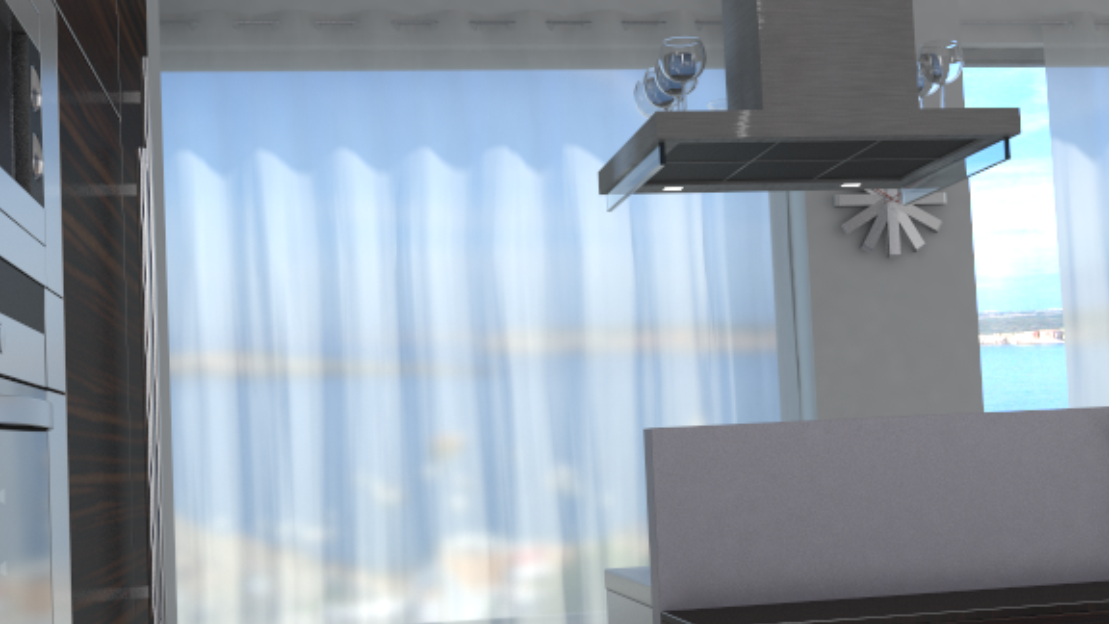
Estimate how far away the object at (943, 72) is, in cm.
469.1
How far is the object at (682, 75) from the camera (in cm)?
450.7
